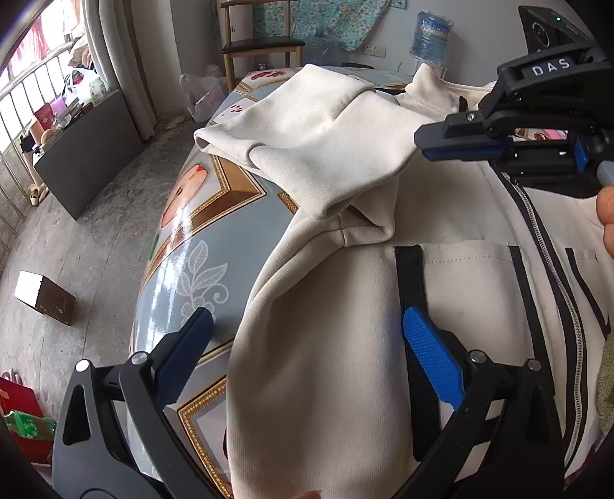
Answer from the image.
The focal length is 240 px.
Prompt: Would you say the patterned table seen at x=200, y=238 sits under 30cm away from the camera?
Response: Yes

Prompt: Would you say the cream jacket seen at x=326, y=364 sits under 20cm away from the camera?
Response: Yes

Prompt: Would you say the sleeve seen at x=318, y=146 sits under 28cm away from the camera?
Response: Yes

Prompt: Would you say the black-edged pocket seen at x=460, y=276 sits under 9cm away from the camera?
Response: No

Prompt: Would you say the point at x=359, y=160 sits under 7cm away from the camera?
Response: No

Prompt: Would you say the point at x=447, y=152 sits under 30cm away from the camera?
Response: Yes

